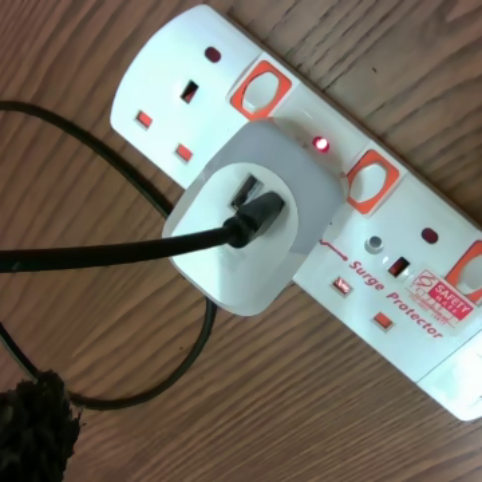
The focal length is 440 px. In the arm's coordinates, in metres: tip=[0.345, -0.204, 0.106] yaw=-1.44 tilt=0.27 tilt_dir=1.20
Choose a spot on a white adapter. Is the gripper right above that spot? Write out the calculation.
White adapter: pixel (260, 165)
Where the gripper would land: (345, 263)
Gap right in the picture ≈ -0.025 m
Gap up in the picture ≈ 0.043 m
Picture right, in the arm's axes = (cos(yaw), sin(yaw)) = (cos(-1.44), sin(-1.44)) = (0.130, -0.991)
Picture up, in the arm's axes = (-sin(yaw), cos(yaw)) = (0.991, 0.130)
Move = gap right * picture right + gap up * picture up = -0.025 * (0.130, -0.991) + 0.043 * (0.991, 0.130) = (0.039, 0.030) m
New position = tip + move = (0.345, -0.204) + (0.039, 0.030) = (0.384, -0.174) m
Length of the move = sqrt(0.039^2 + 0.030^2) = 0.049 m
Lined up (within 0.02 m)? 0.049 >= 0.02, so no
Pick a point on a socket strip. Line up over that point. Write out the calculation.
Socket strip: pixel (406, 269)
Where the gripper would land: (345, 263)
Gap right in the picture ≈ 0.024 m
Gap up in the picture ≈ -0.001 m
Picture right, in the arm's axes = (cos(yaw), sin(yaw)) = (cos(-1.44), sin(-1.44)) = (0.130, -0.991)
Picture up, in the arm's axes = (-sin(yaw), cos(yaw)) = (0.991, 0.130)
Move = gap right * picture right + gap up * picture up = 0.024 * (0.130, -0.991) + (-0.001) * (0.991, 0.130) = (0.002, -0.024) m
New position = tip + move = (0.345, -0.204) + (0.002, -0.024) = (0.347, -0.228) m
Length of the move = sqrt(0.002^2 + (-0.024)^2) = 0.024 m
Lined up to begin with (within 0.02 m)? 0.024 >= 0.02, so no
